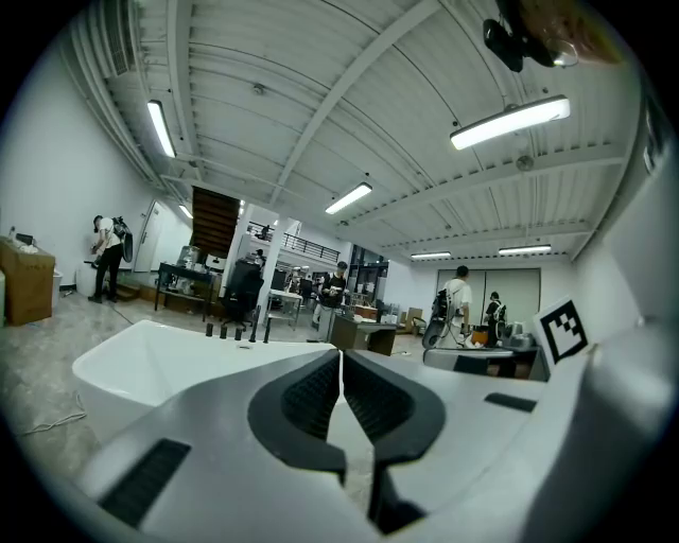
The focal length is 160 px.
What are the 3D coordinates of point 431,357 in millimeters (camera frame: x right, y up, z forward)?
(114, -108, 170)

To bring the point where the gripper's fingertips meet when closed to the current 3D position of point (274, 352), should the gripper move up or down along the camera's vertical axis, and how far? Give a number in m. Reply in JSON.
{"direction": "down", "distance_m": 0.520}

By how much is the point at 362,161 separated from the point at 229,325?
3.642 m

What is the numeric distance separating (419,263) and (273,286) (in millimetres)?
5102

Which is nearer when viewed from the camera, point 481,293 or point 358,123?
point 358,123

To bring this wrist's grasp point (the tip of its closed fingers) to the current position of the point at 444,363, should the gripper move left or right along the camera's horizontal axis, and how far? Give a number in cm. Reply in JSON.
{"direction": "right", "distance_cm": 11.4}

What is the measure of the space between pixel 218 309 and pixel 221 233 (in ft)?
8.228

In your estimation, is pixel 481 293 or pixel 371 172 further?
pixel 481 293

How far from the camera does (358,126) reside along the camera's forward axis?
1.504 m

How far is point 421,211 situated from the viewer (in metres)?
2.976

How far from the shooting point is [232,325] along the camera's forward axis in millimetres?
2693

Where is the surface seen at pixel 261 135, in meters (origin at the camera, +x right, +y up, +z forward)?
(-1.103, 1.931, 1.743)

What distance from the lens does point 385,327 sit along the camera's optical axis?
205.5 cm

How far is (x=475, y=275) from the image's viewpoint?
14.767ft

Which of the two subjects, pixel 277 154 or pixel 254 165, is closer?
pixel 277 154

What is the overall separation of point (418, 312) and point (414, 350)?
7.125 ft

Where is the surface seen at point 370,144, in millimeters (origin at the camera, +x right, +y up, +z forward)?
(403, 1627, 1736)

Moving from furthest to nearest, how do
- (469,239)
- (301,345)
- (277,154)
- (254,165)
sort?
(469,239), (254,165), (277,154), (301,345)

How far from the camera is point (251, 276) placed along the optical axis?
319.1cm

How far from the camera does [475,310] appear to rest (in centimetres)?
434.3

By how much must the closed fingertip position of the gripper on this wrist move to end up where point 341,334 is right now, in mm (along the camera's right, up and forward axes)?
(14, -762, 1867)

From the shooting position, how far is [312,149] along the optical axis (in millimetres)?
1972

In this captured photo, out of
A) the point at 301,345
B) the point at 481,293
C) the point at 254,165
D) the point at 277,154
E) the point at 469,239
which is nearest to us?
the point at 301,345

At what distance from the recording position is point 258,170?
2.555m

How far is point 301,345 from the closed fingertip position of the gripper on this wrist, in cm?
132.6

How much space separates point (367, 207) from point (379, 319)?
238.9 cm

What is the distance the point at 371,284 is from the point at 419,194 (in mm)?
3592
